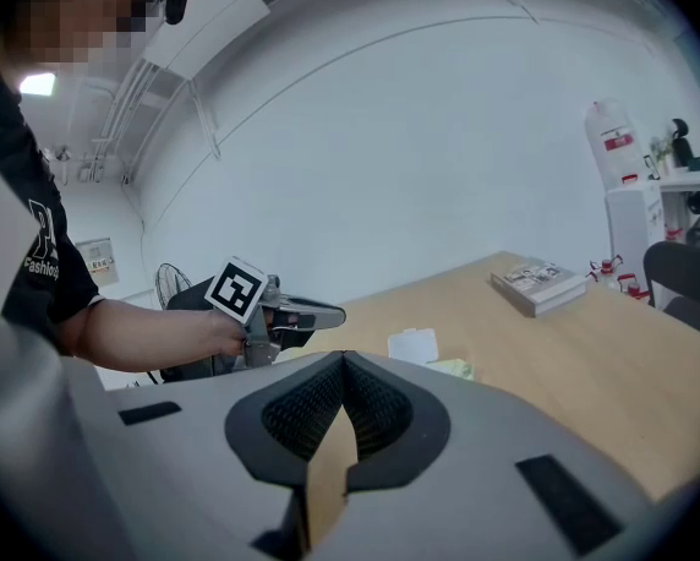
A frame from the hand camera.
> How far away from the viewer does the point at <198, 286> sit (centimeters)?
around 81.5 cm
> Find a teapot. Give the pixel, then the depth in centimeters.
I can't spot any teapot.
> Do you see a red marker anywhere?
nope
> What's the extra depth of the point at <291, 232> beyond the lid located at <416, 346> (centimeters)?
around 73.0 cm
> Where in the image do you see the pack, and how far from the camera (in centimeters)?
<465, 370>, 27.5 cm
